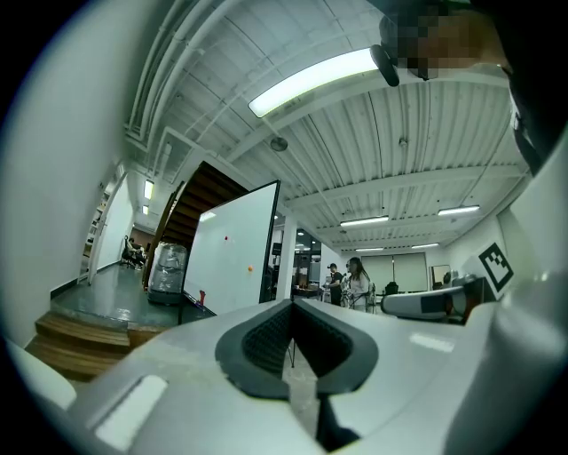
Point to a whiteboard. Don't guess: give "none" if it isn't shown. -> (233, 249)
